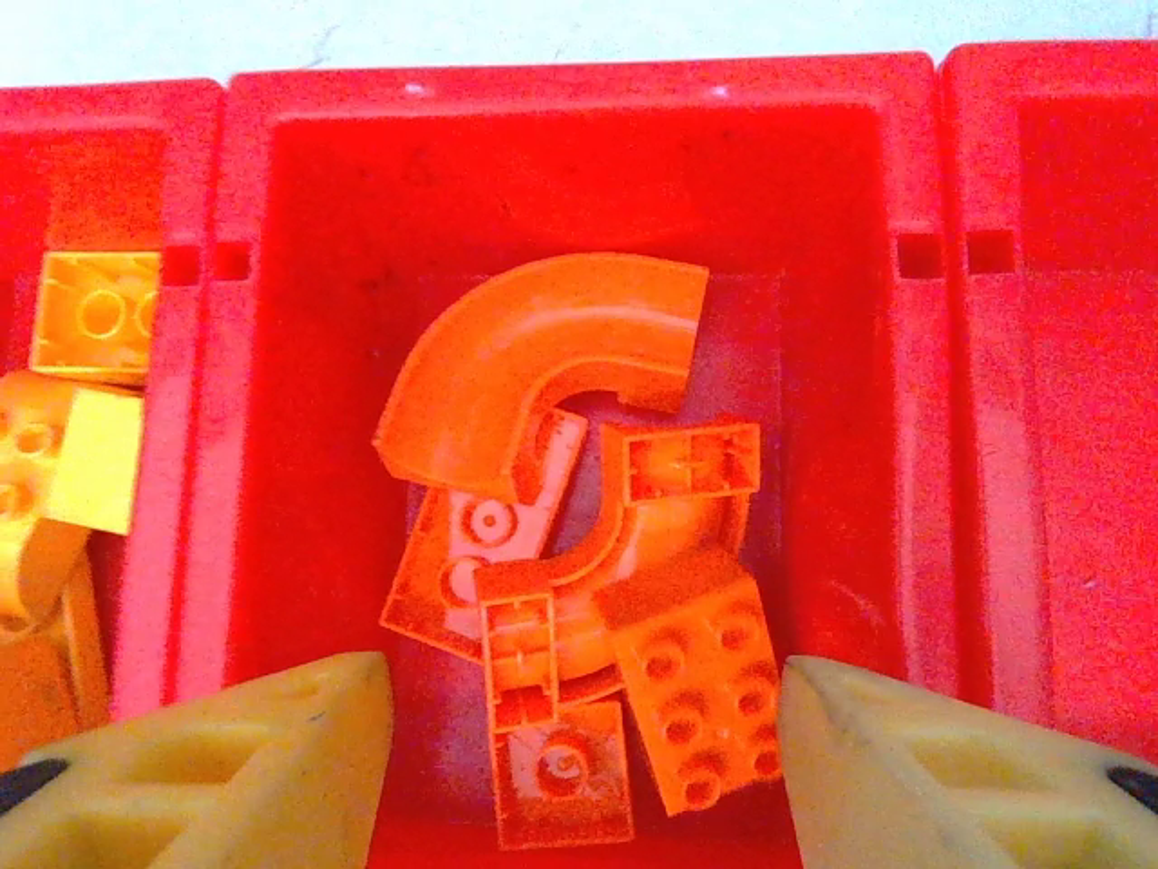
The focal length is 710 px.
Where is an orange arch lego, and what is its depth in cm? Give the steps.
Pixel: (561, 326)
Endpoints: (389, 469), (700, 268)
Span in pixels = √((700 − 389)² + (469 − 268)²) = 370 px
Physical span ≈ 8.3 cm
Depth = focal length × physical span ÷ span in pixels = 710 × 8.3 ÷ 370 = 15.9 cm
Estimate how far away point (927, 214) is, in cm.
10.9
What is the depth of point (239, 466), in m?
0.114
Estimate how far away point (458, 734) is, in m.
0.179
